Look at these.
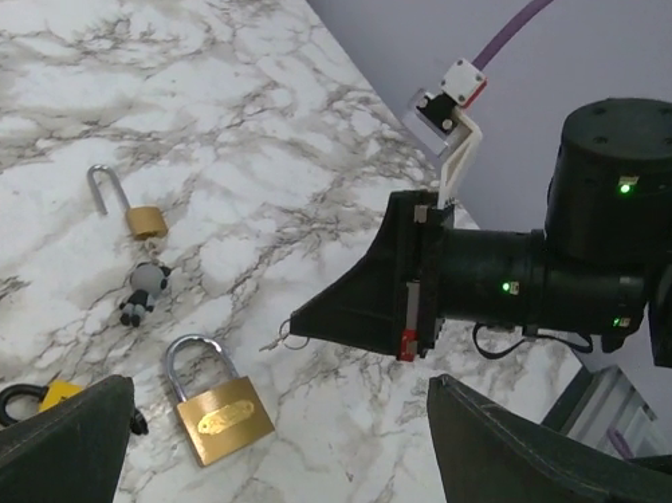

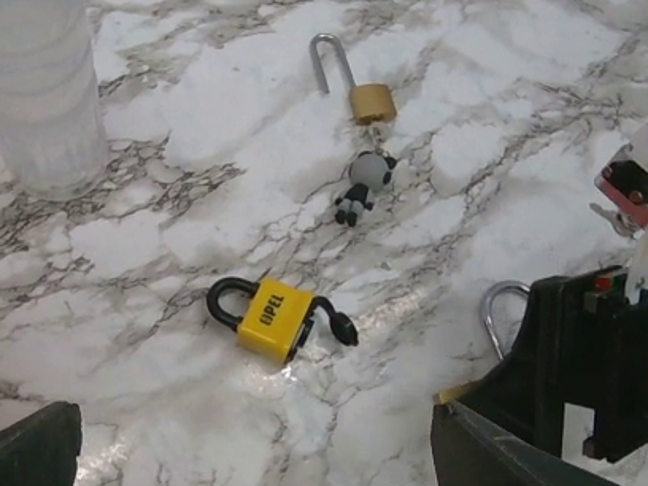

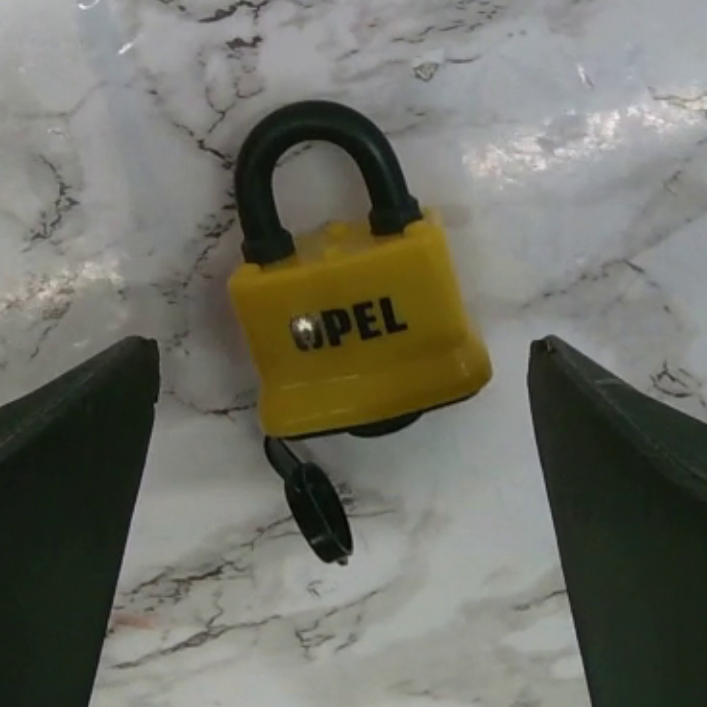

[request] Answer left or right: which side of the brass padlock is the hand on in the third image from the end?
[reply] Right
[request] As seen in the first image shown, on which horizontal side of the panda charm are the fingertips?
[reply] Right
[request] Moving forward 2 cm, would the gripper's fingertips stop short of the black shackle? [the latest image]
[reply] Yes
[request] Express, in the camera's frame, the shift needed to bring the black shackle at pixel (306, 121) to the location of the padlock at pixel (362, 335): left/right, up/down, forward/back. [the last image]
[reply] 1.1 cm to the right, 4.1 cm down and 0.0 cm forward
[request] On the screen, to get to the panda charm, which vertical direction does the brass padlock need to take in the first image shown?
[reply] Up
